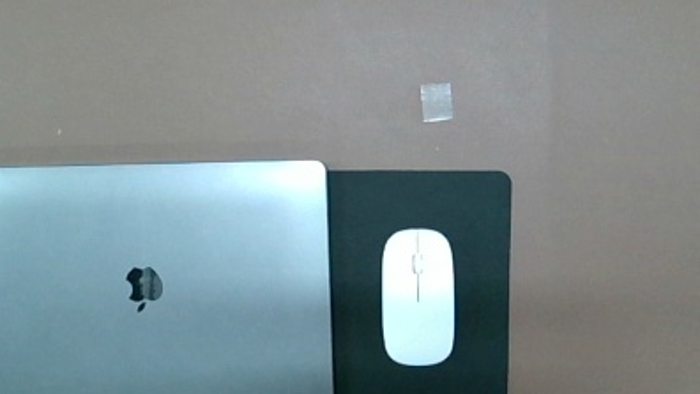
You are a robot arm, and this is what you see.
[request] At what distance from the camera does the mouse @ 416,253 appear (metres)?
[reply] 0.562 metres
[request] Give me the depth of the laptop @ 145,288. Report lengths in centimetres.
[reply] 56.2 centimetres
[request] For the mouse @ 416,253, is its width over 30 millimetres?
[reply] yes
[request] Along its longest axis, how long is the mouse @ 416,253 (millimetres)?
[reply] 113 millimetres
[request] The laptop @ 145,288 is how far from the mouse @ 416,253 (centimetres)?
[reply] 22.4 centimetres
